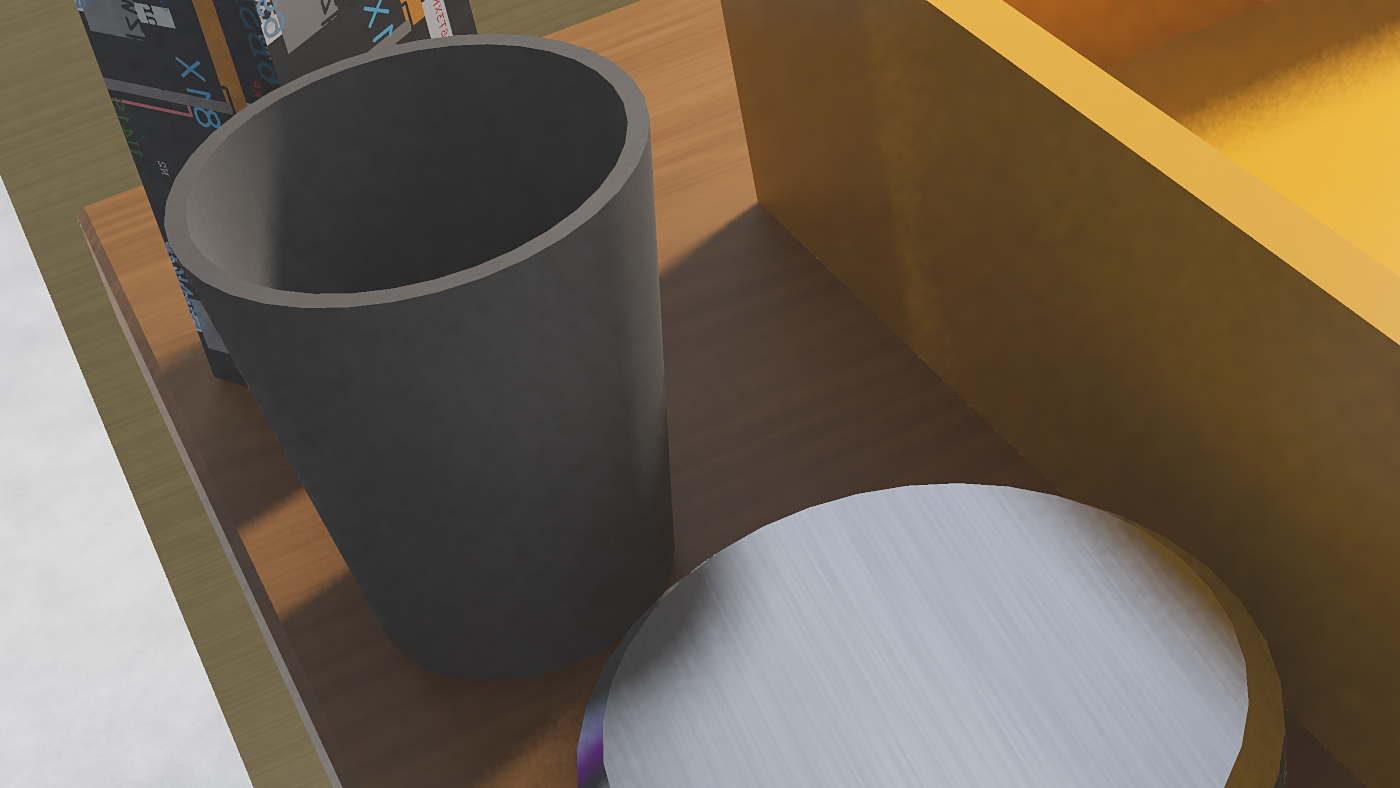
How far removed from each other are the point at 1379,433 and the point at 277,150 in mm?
162

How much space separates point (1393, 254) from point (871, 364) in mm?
87

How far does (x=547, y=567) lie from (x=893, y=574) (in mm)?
57

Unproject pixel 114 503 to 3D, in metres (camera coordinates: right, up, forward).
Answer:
(-0.368, -0.069, 1.493)

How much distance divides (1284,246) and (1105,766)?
2.49 inches

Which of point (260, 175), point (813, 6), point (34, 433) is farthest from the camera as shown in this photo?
point (34, 433)

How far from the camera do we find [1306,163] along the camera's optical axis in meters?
0.413

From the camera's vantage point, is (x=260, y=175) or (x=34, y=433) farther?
(x=34, y=433)

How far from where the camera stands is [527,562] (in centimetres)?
33.2

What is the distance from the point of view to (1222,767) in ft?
0.874

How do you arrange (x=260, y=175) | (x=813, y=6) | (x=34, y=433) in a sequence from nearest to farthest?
(x=260, y=175) < (x=813, y=6) < (x=34, y=433)

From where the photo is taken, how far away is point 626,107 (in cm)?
32.3

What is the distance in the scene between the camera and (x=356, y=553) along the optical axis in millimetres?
339

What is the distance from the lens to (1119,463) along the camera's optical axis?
1.104 feet

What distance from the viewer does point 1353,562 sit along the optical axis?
0.285m

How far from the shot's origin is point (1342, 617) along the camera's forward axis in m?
0.293

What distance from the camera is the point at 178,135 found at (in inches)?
15.08

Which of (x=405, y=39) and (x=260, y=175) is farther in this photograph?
(x=405, y=39)

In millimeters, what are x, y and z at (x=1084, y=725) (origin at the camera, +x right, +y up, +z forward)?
(45, -38, 275)

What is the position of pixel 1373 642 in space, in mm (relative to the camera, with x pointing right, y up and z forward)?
(82, -30, 289)

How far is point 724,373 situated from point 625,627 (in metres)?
0.063

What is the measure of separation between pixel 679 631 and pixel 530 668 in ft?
0.177

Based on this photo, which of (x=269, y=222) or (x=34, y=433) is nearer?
(x=269, y=222)
